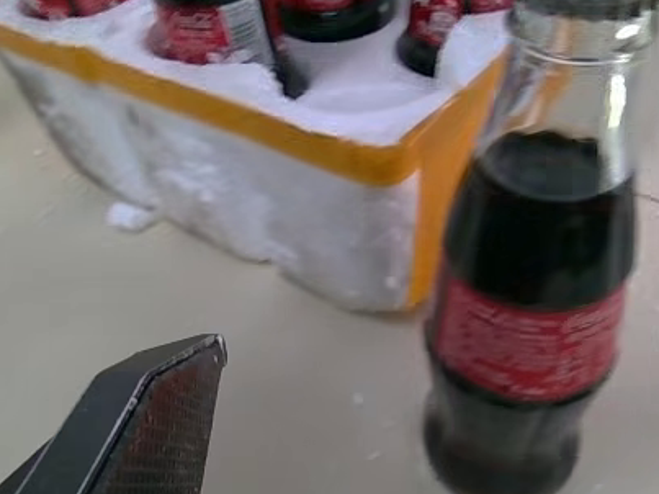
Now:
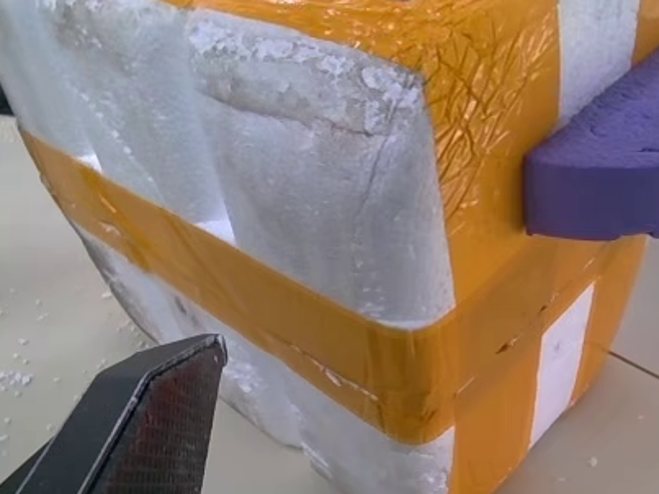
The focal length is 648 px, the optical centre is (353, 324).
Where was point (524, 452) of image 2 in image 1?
hidden
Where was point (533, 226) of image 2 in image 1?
moved
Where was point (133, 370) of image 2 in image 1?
on the gripper
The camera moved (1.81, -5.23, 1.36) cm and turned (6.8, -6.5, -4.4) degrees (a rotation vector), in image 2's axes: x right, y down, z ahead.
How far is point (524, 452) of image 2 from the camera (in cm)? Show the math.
Same point in image 1: hidden, so can't triangulate
Estimated depth ~ 26.6 cm
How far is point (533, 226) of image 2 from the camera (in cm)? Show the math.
Same point in image 1: it moved, so can't triangulate
Estimated depth ~ 15.0 cm
